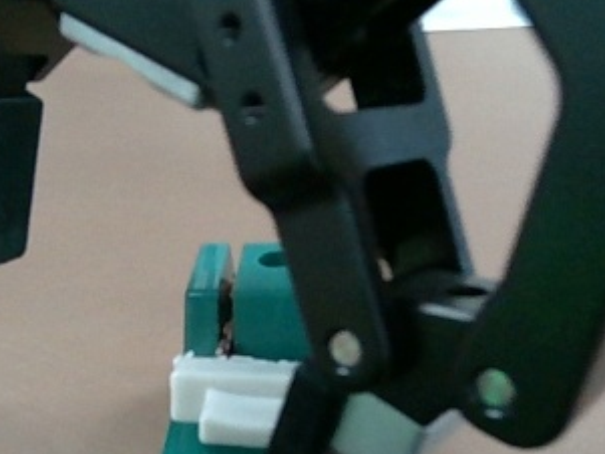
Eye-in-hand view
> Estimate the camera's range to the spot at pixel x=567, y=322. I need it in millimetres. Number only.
85
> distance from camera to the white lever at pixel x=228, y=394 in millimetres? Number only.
142
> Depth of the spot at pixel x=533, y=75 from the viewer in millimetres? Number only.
553
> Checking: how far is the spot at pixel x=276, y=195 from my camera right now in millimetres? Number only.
100
